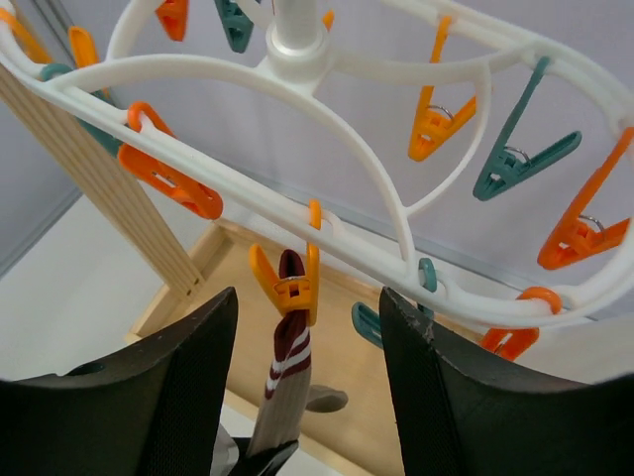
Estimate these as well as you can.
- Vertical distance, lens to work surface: 580 millimetres.
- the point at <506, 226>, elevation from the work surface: 100 millimetres.
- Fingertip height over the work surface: 442 millimetres.
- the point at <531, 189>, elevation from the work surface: 185 millimetres.
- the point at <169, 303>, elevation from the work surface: 29 millimetres.
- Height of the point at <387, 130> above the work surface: 205 millimetres.
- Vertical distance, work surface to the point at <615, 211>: 196 millimetres.
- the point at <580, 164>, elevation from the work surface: 246 millimetres.
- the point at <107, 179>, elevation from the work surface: 297 millimetres.
